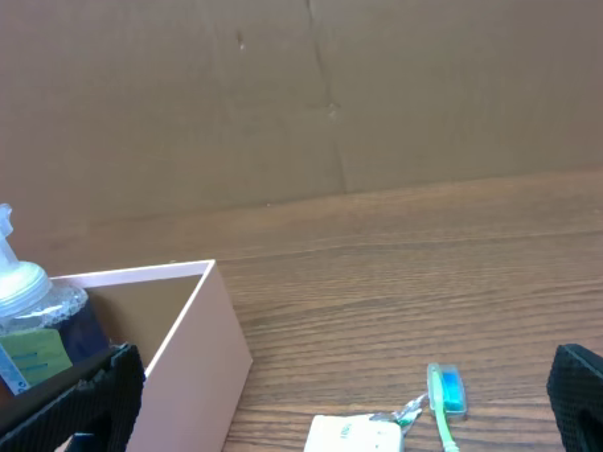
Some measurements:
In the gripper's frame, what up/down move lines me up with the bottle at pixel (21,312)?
down by 11.3 cm
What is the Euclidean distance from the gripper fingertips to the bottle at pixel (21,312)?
29.7 cm
